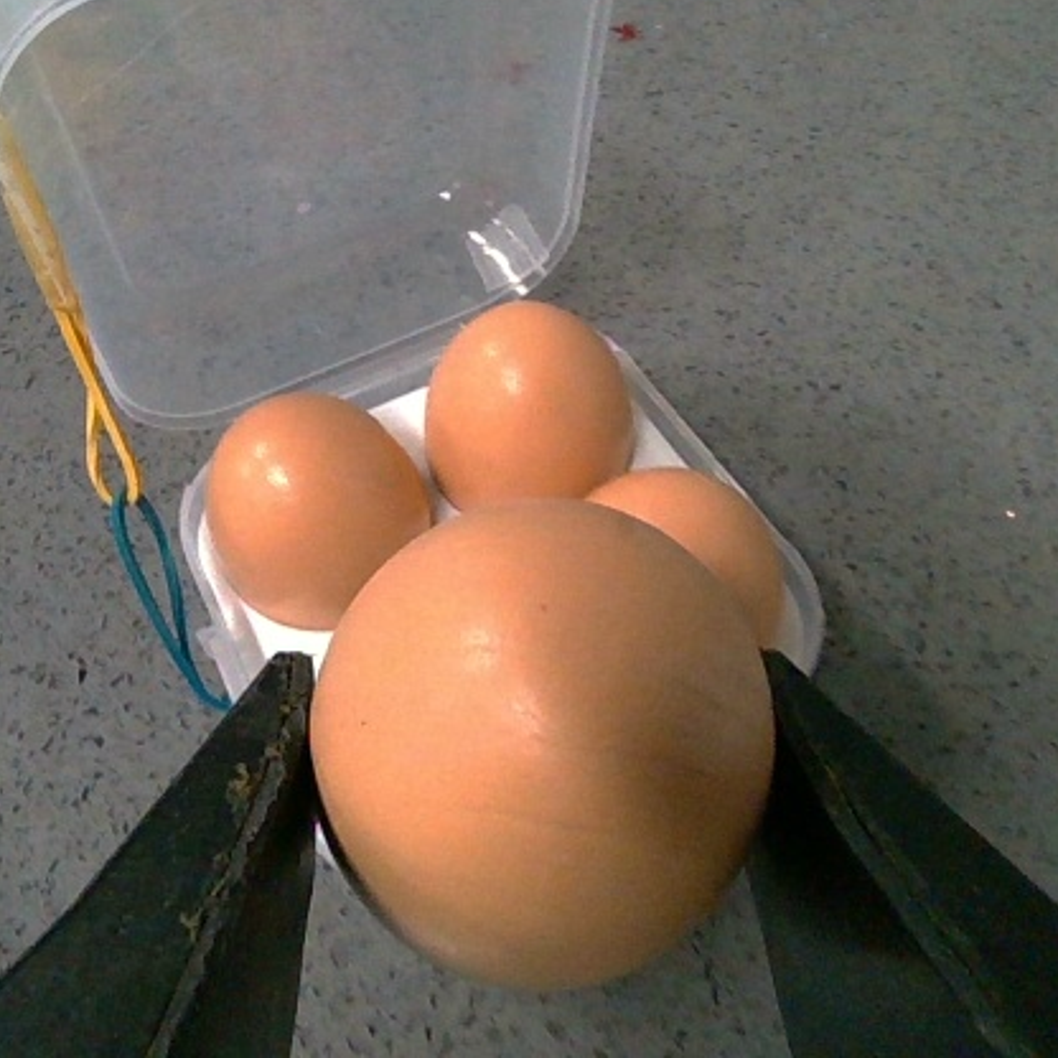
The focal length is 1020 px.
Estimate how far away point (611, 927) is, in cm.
7.6
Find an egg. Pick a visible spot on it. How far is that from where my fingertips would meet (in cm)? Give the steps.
Where the fingertips would meet: pixel (500, 688), depth ≈ 10.0 cm
Egg: pixel (548, 733), depth ≈ 7.6 cm
Forward = object depth − fingertip depth = 7.6 − 10.0 = -2.4 cm
Right of the fingertips ≈ 0.2 cm
Down from the fingertips ≈ -0.2 cm
Distance = √(forward² + right² + down²) = √((-2.4)² + 0.2² + (-0.2)²) = 2.4 cm
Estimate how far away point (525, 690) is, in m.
0.077
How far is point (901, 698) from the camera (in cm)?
20.3
